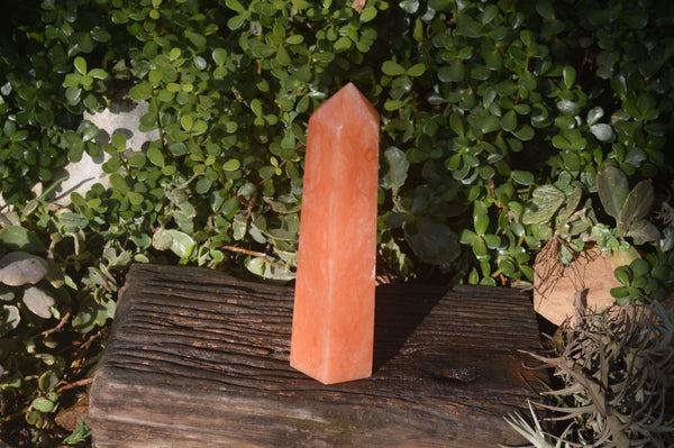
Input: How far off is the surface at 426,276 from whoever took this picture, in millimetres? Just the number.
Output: 866
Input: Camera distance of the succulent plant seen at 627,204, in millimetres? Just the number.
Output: 761
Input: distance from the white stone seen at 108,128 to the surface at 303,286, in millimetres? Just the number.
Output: 260
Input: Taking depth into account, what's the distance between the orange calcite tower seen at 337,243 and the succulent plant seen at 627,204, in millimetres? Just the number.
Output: 230
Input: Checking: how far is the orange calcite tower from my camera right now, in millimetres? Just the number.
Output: 653
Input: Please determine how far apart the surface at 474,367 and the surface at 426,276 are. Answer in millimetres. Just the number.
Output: 174
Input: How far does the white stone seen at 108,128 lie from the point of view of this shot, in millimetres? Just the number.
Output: 851
